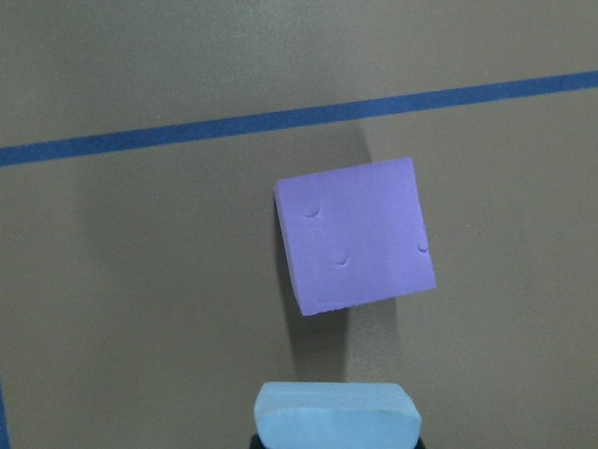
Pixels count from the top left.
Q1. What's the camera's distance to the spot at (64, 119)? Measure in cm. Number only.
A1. 23.5

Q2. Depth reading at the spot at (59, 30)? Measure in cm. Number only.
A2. 23.4

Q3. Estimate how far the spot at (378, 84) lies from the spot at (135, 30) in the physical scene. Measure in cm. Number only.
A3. 14.0

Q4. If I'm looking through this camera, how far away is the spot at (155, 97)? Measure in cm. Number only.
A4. 23.9

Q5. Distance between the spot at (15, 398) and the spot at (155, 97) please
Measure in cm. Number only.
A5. 18.3

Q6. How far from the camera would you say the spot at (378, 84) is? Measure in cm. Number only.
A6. 25.1

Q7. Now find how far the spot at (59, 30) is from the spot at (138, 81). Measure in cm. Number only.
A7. 5.0

